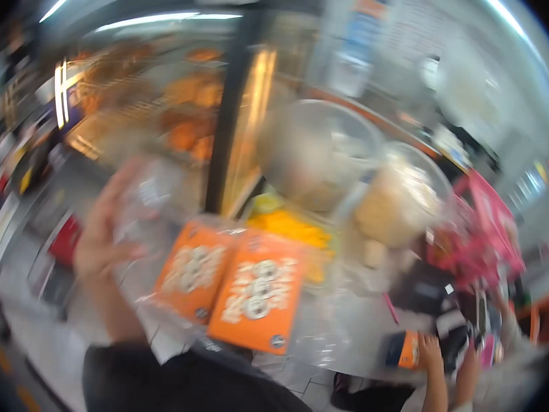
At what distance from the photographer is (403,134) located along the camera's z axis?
1247 millimetres

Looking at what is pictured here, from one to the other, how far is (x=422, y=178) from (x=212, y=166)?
2.070 ft

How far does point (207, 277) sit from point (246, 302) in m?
0.102

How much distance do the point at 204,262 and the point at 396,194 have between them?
1.836ft

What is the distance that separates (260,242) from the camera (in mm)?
327

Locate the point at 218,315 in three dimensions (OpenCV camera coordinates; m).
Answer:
(-0.076, 0.149, 0.253)

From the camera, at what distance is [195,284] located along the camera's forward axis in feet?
1.060

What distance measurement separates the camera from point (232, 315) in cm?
25.7

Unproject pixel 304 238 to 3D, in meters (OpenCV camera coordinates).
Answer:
(0.078, 0.085, 0.549)

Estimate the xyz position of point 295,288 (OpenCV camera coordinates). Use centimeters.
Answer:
(3.2, 12.1, 29.5)

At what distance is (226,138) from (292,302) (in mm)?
267

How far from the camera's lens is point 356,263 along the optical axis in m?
0.551

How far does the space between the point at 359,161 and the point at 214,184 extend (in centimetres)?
44.6

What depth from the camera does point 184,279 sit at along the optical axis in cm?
32.5

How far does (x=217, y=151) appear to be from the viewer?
327 millimetres

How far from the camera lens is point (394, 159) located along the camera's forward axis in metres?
0.562

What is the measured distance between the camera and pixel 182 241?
0.362 meters

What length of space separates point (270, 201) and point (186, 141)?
287 mm
